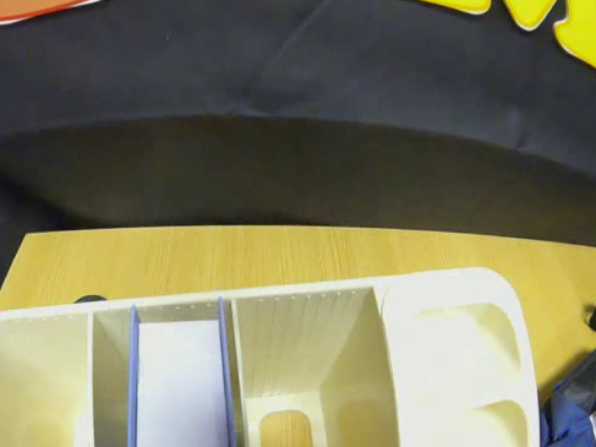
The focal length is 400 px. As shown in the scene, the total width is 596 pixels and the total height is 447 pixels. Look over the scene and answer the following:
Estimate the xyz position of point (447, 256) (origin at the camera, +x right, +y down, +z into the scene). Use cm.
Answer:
(20.8, 3.9, 50.8)

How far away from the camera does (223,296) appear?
0.21m

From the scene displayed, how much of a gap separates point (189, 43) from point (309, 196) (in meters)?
0.25

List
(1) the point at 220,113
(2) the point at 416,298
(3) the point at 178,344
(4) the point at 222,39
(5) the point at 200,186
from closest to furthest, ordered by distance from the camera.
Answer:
(3) the point at 178,344 → (2) the point at 416,298 → (4) the point at 222,39 → (1) the point at 220,113 → (5) the point at 200,186

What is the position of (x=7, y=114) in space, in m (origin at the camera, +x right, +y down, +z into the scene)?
(-0.303, -0.164, 0.334)

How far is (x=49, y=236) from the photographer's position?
481mm

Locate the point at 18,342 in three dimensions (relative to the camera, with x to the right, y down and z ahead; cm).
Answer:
(-17.5, 8.0, 18.8)

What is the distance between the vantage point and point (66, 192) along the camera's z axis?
1.444 feet

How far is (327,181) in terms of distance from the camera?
471 mm

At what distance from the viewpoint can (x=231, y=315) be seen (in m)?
0.22

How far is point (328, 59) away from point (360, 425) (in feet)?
1.19

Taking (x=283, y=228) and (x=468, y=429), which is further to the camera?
(x=283, y=228)

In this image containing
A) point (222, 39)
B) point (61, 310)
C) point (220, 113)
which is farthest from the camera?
point (220, 113)

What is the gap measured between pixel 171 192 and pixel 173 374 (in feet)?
1.24

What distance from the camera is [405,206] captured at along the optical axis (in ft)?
1.66

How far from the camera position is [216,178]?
0.46 metres

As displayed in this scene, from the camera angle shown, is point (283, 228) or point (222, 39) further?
point (283, 228)

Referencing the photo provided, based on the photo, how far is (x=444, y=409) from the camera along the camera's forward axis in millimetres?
191

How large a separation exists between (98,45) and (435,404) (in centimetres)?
43.1

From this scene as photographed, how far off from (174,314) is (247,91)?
0.28m

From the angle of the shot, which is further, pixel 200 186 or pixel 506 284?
pixel 200 186

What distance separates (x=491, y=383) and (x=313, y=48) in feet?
1.13

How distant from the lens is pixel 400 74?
0.37 m
